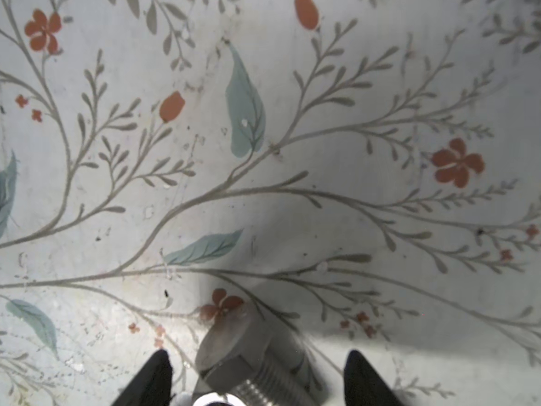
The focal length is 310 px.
Taking depth into account, what's the distance between pixel 126,122 and the silver screw @ 263,380 in centimeters?
8.9 cm
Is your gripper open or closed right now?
Open.
Give the depth of pixel 126,122 relative to the camera. (in centimeters)
10.1 cm
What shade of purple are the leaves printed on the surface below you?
They're not purple; they're blue-green and grey-brown.
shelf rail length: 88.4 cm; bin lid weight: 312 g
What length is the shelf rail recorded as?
88.4 cm
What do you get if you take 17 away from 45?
28
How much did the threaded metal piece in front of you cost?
I can't tell its price from a photo.
